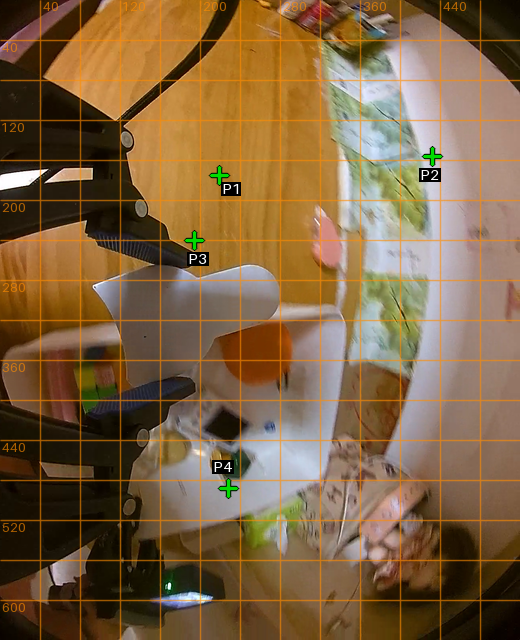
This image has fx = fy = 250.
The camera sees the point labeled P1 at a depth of 23.5 centimetres.
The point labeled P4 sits 26.4 centimetres from the camera.
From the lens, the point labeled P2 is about 23.5 centimetres away.
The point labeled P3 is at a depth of 23.9 centimetres.
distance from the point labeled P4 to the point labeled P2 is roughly 56.2 centimetres
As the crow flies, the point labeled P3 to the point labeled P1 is 8.2 centimetres.
